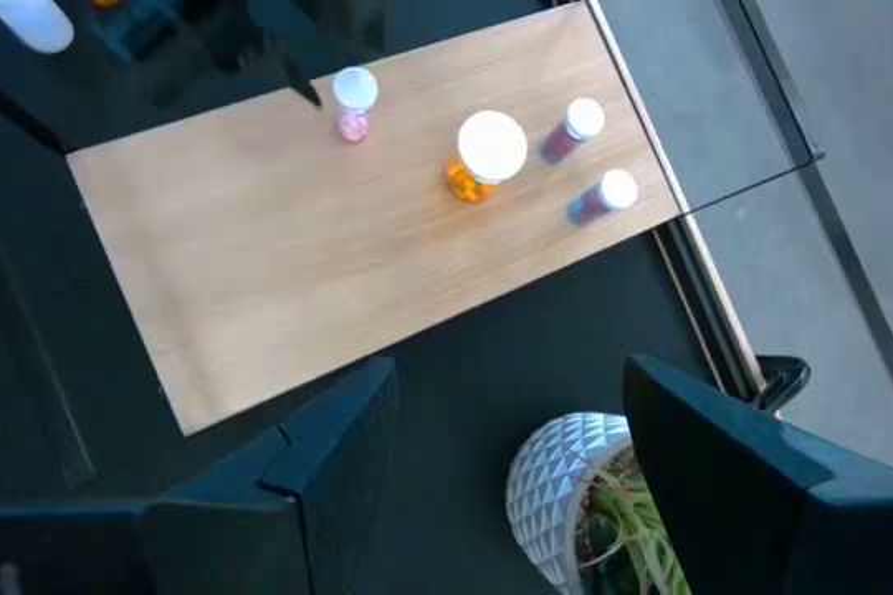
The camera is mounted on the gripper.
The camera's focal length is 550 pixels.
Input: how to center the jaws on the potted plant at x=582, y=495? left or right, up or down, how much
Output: Right 5.4cm, down 16.4cm.
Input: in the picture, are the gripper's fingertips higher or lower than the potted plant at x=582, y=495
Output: Higher.
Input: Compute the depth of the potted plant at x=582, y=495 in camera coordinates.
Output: 31.9cm.
